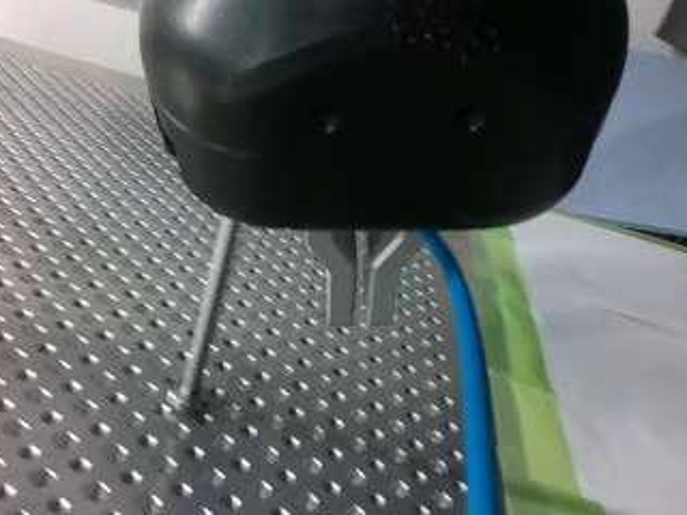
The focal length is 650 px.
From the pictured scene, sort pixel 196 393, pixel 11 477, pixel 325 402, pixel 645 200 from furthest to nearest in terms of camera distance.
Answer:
pixel 645 200 → pixel 325 402 → pixel 196 393 → pixel 11 477

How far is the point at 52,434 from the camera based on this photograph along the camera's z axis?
0.254 m

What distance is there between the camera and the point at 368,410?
0.324 meters

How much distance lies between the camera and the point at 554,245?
2.020 feet

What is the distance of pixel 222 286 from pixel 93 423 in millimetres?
79

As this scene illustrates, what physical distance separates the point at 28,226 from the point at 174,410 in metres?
0.168

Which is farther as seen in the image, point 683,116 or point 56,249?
point 683,116

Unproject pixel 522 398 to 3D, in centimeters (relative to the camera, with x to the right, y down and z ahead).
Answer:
(10.2, 8.0, 37.6)

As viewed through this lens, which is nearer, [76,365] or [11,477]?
[11,477]

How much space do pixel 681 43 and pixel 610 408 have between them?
3.353 ft

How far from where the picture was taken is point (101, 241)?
1.274 feet

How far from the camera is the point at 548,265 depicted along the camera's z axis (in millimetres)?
568

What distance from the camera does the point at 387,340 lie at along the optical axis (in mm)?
385

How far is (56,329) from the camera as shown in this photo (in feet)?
1.008

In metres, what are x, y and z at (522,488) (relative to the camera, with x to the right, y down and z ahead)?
(0.084, 0.109, 0.310)

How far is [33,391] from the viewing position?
27.1 centimetres

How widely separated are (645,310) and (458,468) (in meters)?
0.333
